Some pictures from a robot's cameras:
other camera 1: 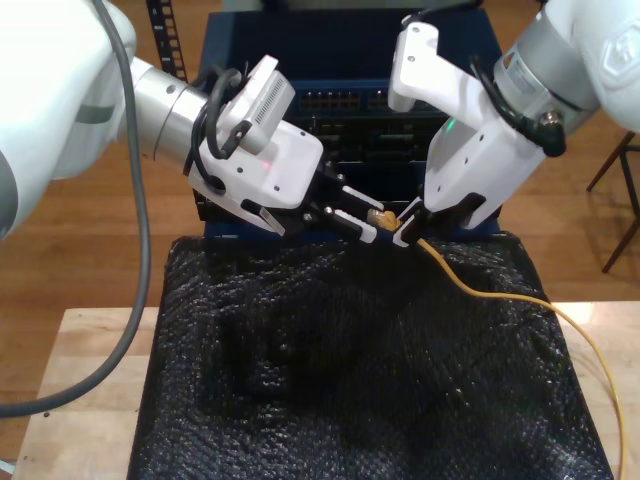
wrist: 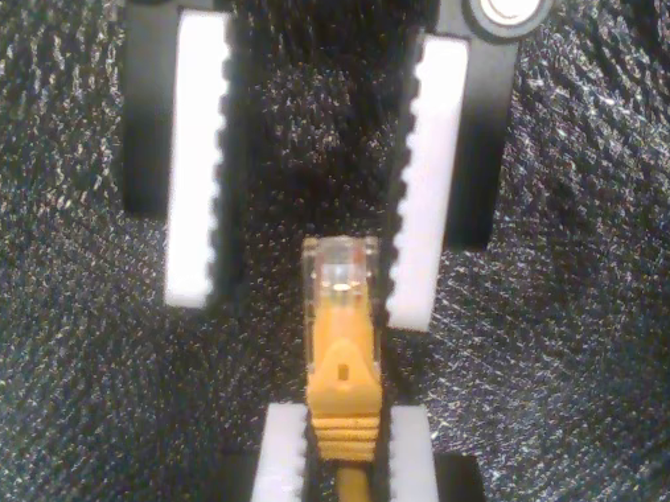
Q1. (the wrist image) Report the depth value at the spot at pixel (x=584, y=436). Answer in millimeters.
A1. 401

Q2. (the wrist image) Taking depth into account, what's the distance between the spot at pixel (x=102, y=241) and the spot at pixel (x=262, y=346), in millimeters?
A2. 99

